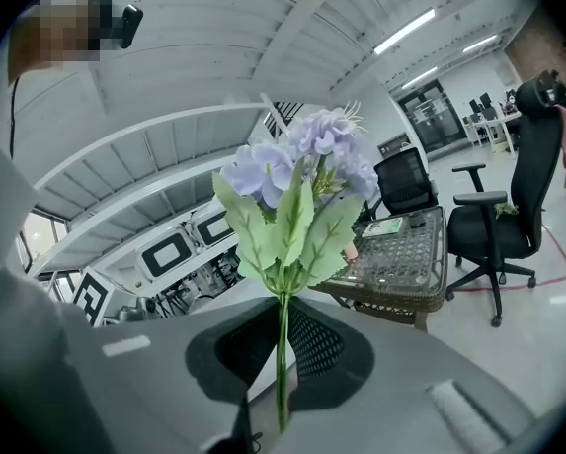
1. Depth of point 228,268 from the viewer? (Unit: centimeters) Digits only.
358.0
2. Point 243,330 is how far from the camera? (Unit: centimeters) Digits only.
6.5
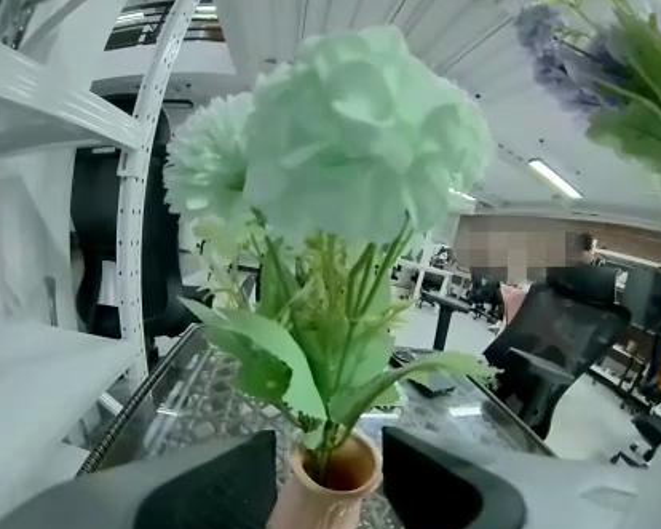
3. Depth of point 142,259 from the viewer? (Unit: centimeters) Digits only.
70.1
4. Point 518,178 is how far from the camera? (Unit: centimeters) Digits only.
336.7
